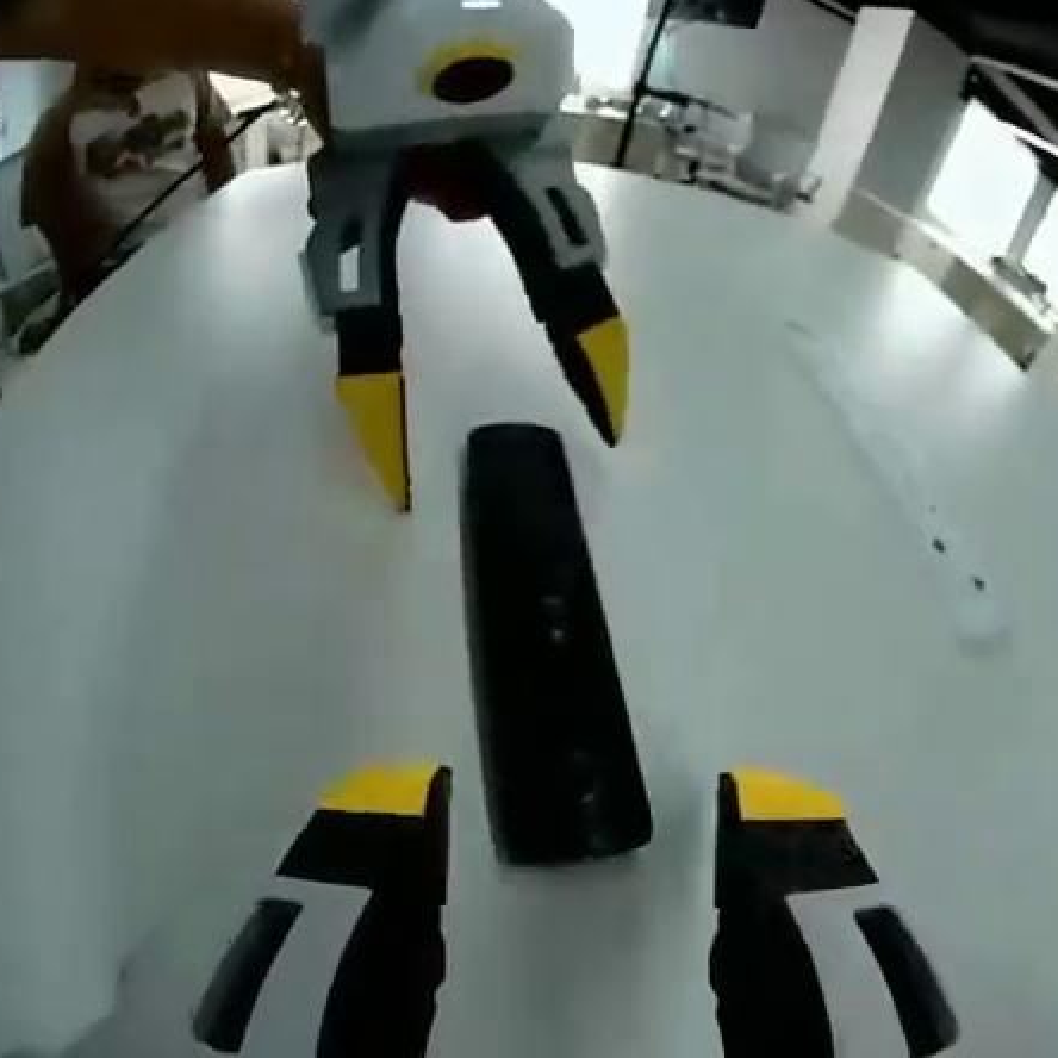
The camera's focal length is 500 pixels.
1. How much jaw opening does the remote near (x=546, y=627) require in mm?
42 mm
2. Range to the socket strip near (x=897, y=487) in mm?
244 mm
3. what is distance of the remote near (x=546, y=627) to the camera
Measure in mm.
145 mm
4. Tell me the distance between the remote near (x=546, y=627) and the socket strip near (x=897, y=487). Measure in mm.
220 mm
